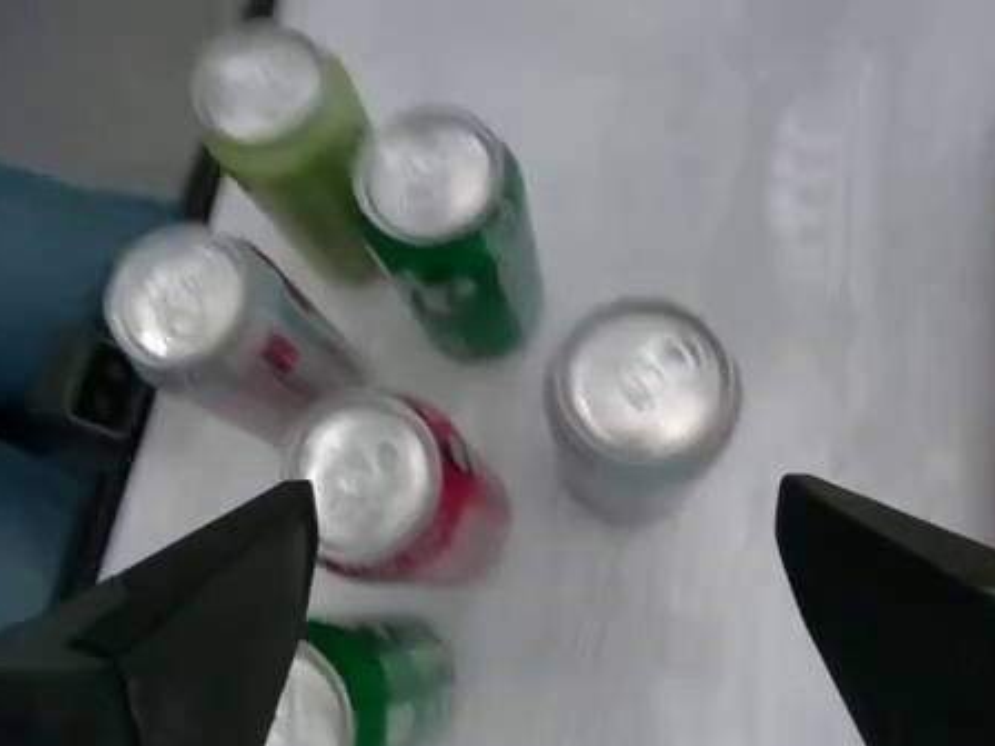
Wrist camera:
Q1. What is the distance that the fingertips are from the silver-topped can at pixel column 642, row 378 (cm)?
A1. roughly 12.8 centimeters

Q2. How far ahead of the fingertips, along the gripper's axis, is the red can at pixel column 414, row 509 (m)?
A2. Estimated 0.105 meters.

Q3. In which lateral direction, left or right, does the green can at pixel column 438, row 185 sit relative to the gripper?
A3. I'd say left.

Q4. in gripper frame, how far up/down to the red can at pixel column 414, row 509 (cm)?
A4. It's 5.7 centimeters down in the gripper's frame.

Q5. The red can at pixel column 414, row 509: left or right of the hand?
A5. Left!

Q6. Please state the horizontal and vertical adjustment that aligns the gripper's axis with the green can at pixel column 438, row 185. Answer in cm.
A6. Move 2.7 centimeters left and 3.7 centimeters up.

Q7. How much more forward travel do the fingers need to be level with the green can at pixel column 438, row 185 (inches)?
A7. That'd be 6.7 inches.

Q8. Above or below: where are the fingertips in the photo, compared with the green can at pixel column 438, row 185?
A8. In the photo, the fingertips are below the green can at pixel column 438, row 185.

